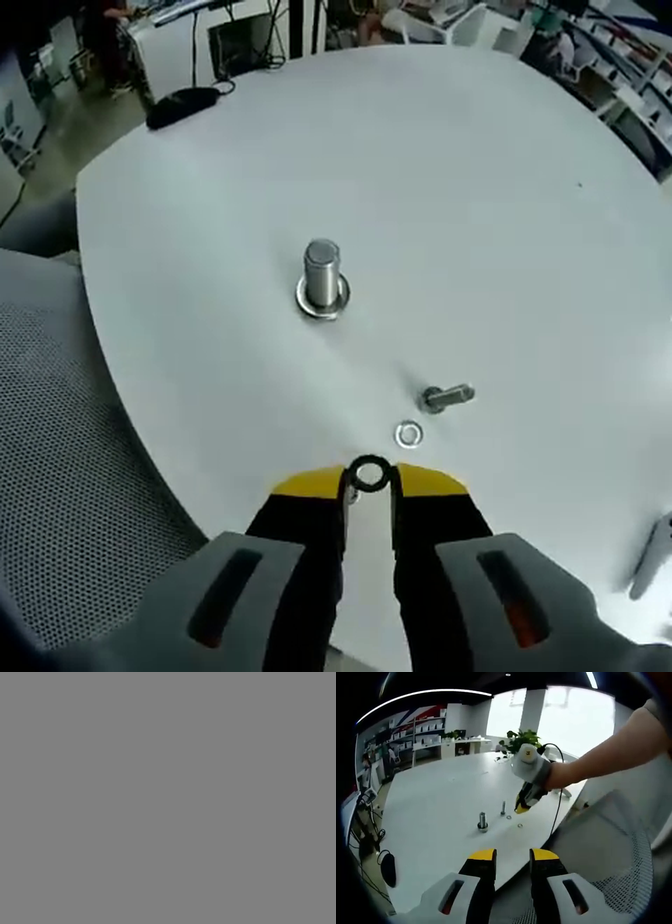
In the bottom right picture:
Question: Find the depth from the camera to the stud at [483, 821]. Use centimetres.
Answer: 33.7cm

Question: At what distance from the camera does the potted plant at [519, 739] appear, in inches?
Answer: 37.5in

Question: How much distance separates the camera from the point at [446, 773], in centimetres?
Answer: 68.7cm

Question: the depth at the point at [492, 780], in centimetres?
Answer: 68.4cm

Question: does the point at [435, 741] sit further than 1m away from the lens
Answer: Yes

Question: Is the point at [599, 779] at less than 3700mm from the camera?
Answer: Yes

